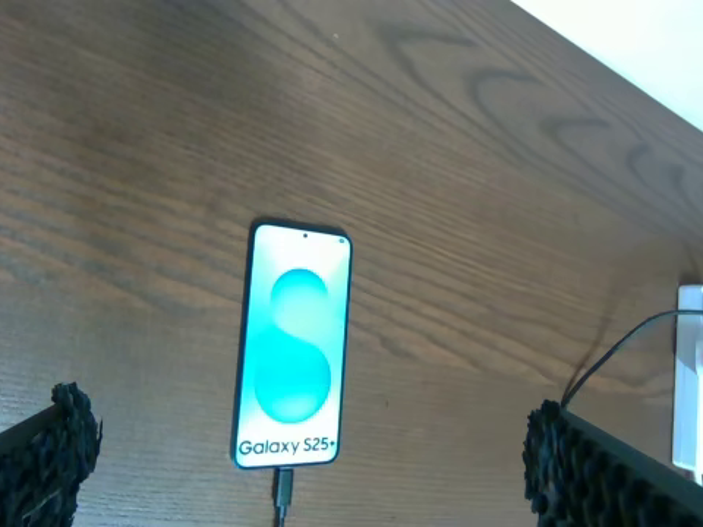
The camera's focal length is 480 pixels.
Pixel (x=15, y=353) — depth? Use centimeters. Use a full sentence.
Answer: The distance between the lens and pixel (x=15, y=353) is 23.6 cm.
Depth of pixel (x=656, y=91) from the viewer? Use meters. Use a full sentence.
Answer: The z-distance from the camera to pixel (x=656, y=91) is 0.578 m.
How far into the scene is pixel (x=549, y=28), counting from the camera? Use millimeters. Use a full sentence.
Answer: The camera sees pixel (x=549, y=28) at a depth of 496 mm.
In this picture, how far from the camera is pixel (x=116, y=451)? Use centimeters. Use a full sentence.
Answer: The distance between the lens and pixel (x=116, y=451) is 25.9 cm.
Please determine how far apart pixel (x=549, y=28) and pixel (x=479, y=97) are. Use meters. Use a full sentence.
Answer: Pixel (x=479, y=97) lies at a distance from pixel (x=549, y=28) of about 0.138 m.
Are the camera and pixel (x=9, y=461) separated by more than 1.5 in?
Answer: Yes.
